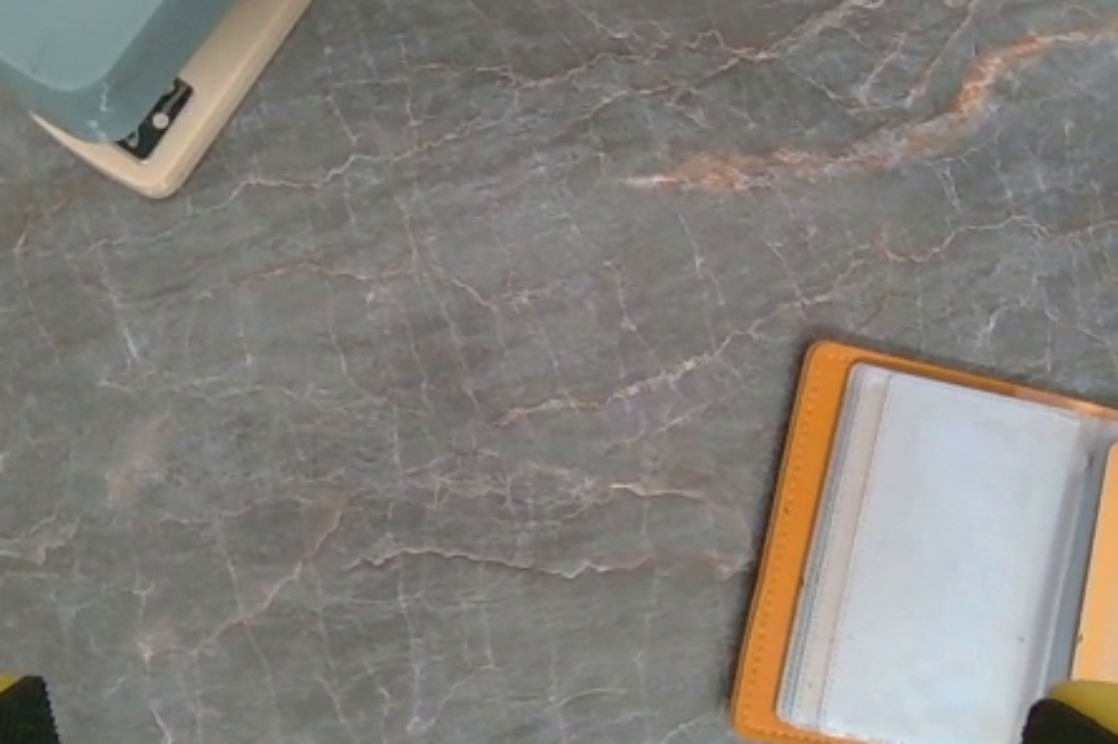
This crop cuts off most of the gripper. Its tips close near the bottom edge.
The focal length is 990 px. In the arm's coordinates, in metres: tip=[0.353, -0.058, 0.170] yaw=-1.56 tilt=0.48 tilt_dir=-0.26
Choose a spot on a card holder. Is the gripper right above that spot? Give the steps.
Card holder: at (920, 607)
Where the gripper would land: (457, 506)
Error right in the picture ≈ 0.118 m
Error up in the picture ≈ -0.028 m
Picture right, in the arm's axes = (cos(yaw), sin(yaw)) = (cos(-1.56), sin(-1.56)) = (0.011, -1.000)
Picture up, in the arm's axes = (-sin(yaw), cos(yaw)) = (1.000, 0.011)
Move = error right · picture right + error up · picture up = 0.118 · (0.011, -1.000) + (-0.028) · (1.000, 0.011) = (-0.027, -0.118) m
New position = tip + move = (0.353, -0.058) + (-0.027, -0.118) = (0.326, -0.176) m
Length of the move = √((-0.027)² + (-0.118)²) = 0.121 m
Lined up (within 0.02 m)? 0.121 ≥ 0.02, so no
